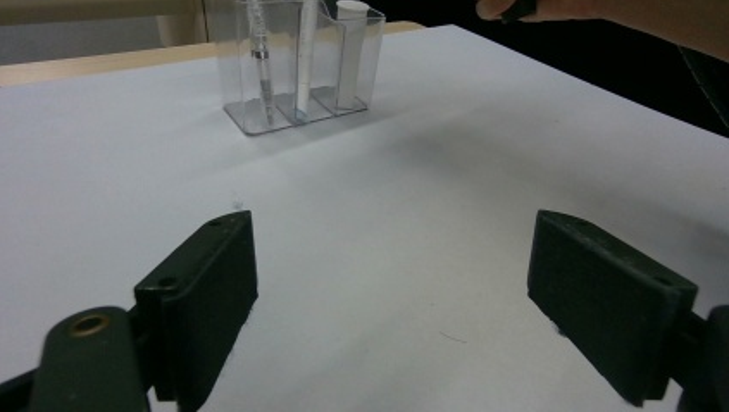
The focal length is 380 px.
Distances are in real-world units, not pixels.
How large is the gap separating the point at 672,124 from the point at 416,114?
1.060 feet

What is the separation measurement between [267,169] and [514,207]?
186mm

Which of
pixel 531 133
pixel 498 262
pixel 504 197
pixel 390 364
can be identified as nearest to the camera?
pixel 390 364

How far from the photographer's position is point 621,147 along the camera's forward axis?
0.382 metres

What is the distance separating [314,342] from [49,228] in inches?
6.41

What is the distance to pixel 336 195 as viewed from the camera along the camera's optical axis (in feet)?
0.862

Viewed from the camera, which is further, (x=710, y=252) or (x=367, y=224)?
(x=710, y=252)

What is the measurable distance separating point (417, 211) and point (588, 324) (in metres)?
0.182

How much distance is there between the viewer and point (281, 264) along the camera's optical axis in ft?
0.691

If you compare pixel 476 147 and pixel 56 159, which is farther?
pixel 476 147

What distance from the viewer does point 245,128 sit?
0.977ft

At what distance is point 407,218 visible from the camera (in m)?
0.256

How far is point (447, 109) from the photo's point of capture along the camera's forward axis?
0.391 meters

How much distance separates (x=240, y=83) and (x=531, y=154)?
26.0 cm

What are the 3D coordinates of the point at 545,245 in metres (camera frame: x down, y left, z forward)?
(0.010, -0.045, 0.094)

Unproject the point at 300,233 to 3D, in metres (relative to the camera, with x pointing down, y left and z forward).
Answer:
(0.017, 0.039, 0.231)

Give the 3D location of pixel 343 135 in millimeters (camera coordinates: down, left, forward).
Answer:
(-61, 18, 324)

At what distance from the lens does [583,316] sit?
0.083 m

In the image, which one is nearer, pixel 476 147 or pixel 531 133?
pixel 476 147

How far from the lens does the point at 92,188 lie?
23.3cm

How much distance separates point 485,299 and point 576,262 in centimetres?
13.7

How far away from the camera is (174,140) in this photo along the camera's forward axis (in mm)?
284

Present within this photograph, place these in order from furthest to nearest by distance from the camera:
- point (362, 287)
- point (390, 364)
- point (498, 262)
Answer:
point (498, 262) > point (362, 287) > point (390, 364)
